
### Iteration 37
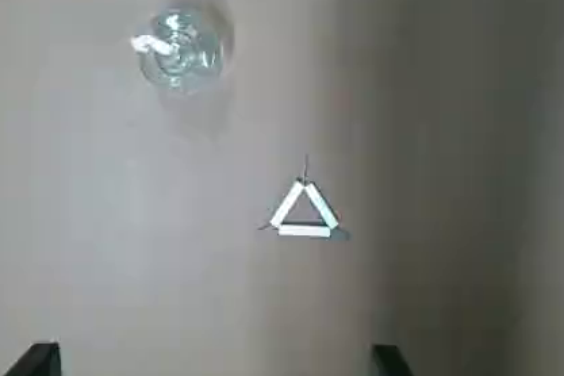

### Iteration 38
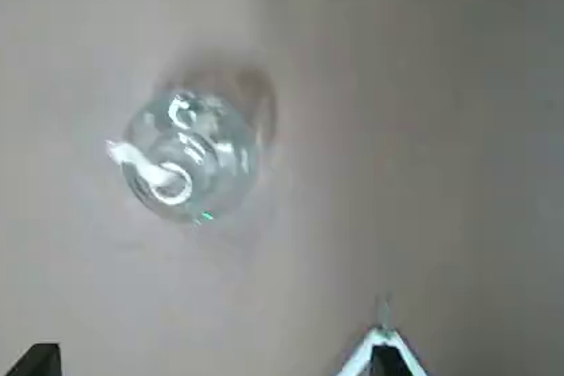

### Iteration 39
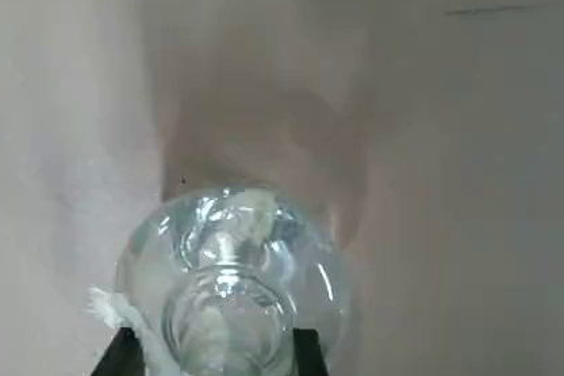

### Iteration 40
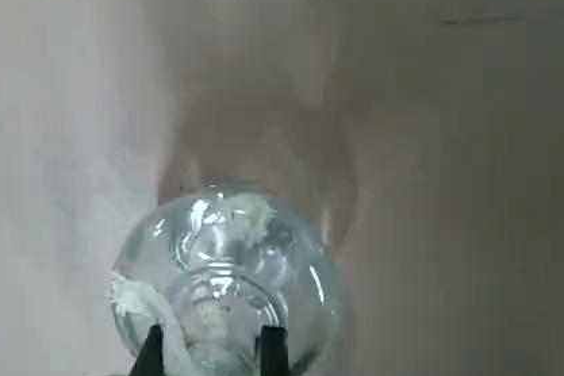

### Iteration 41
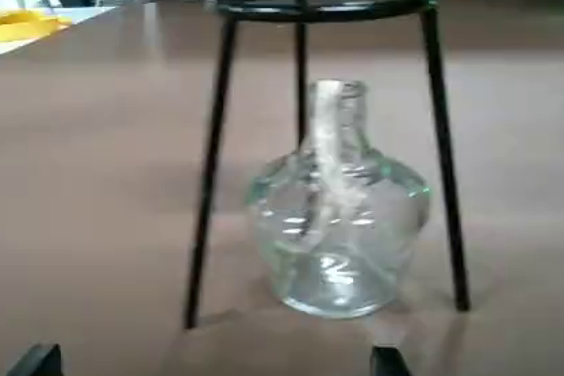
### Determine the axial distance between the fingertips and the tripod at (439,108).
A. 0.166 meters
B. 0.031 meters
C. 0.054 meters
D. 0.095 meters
C.

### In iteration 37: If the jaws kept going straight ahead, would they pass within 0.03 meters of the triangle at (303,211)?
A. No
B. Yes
A.

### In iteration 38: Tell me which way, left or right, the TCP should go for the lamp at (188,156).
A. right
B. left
B.

